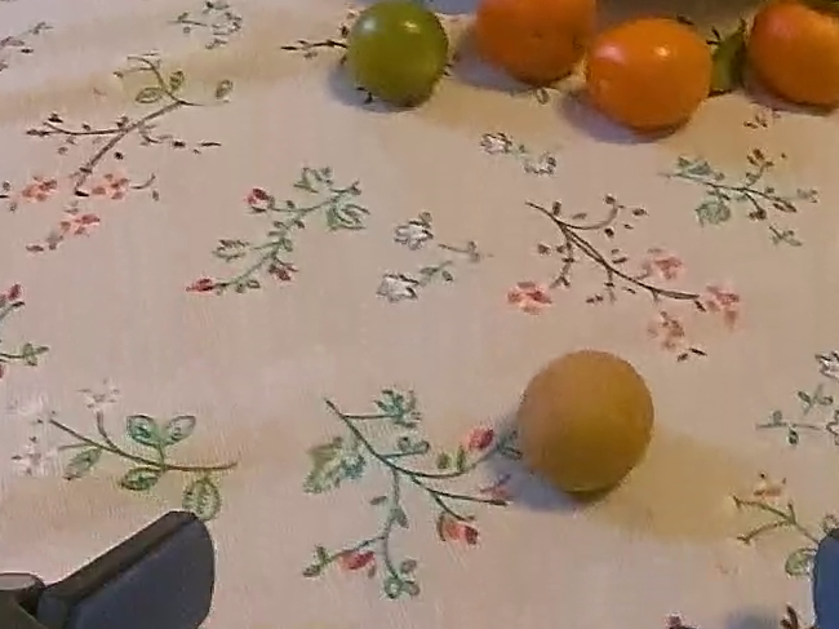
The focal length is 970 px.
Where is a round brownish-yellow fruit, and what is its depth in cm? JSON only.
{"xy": [587, 412], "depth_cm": 17.1}
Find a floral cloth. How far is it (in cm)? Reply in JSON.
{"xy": [63, 243], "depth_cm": 21.8}
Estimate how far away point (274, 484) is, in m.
0.176
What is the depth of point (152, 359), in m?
0.196
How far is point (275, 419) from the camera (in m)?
0.188
